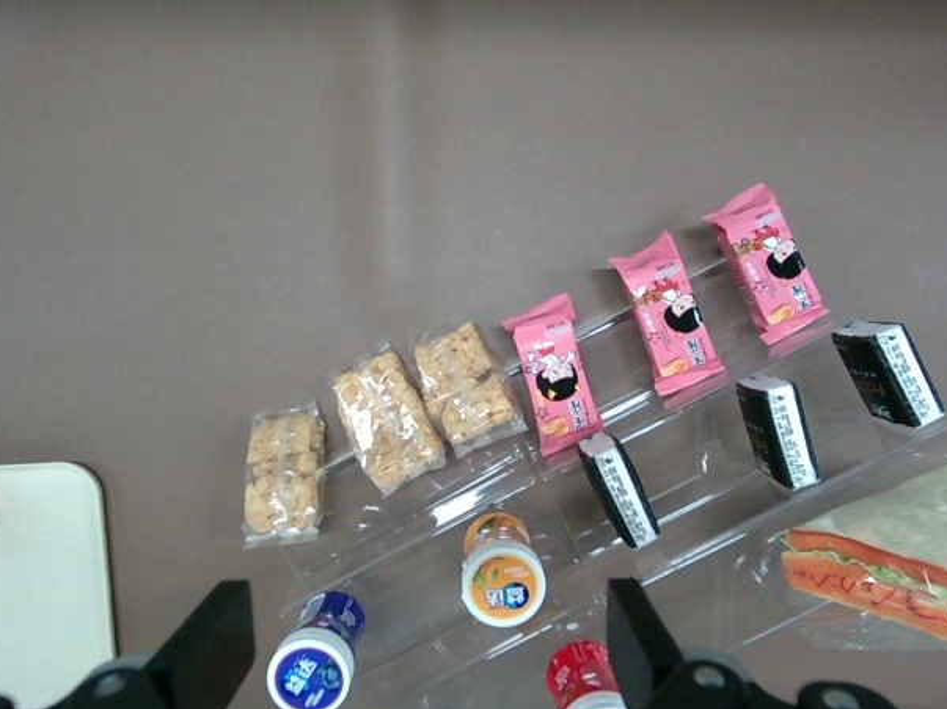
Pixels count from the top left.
Reaching the lid near <311, 667> means the fingers travel 9.8 centimetres left, 16.8 centimetres down and 22.1 centimetres forward.
Seen from the wrist camera, the sandwich is offset from the fingertips by 24.7 centimetres right.
The forward distance from the fingertips along the approach axis to the sandwich is 18.4 centimetres.
